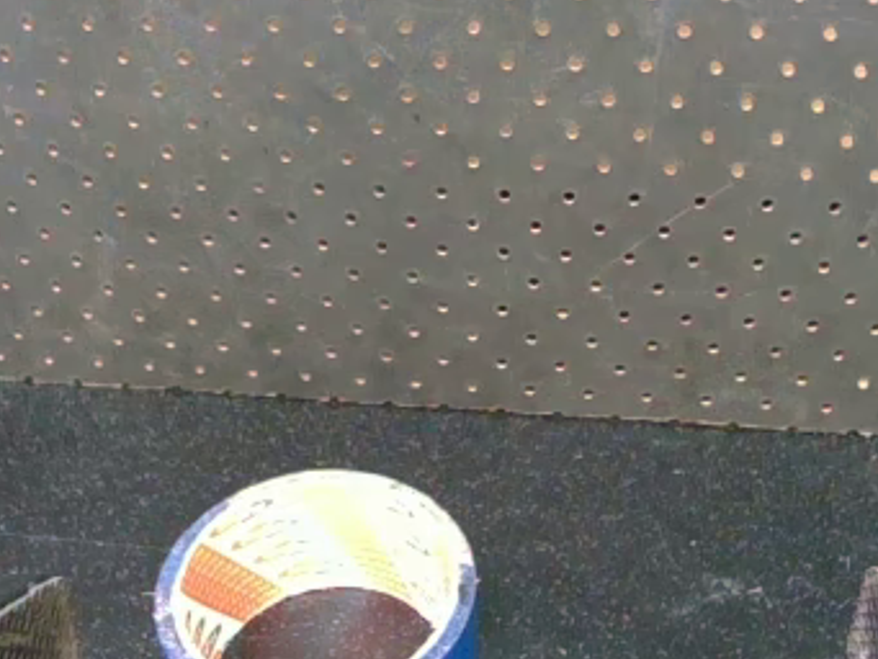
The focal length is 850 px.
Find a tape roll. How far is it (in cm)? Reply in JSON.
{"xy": [323, 529], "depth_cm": 28.2}
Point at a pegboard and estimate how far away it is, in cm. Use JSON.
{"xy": [781, 142], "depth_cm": 31.3}
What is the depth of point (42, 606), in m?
0.091
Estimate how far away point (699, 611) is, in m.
0.285
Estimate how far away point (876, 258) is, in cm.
32.8
